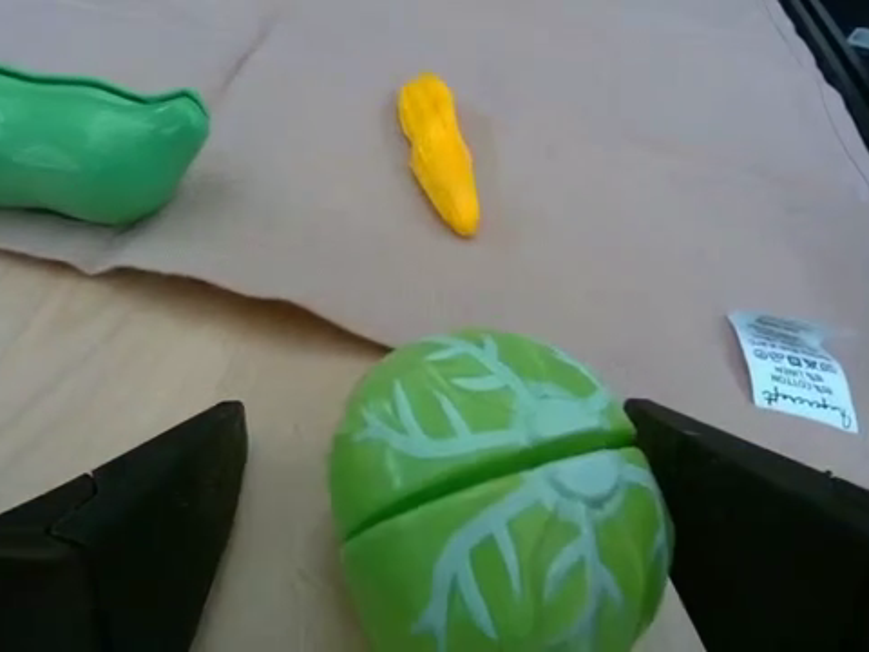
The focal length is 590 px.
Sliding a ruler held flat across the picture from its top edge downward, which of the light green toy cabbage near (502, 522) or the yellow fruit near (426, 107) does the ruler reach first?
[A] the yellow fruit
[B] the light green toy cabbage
[A] the yellow fruit
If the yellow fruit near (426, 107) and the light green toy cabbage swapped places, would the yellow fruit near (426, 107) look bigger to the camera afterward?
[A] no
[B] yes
[B] yes
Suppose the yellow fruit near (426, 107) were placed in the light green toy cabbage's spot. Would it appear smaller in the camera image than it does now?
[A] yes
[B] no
[B] no
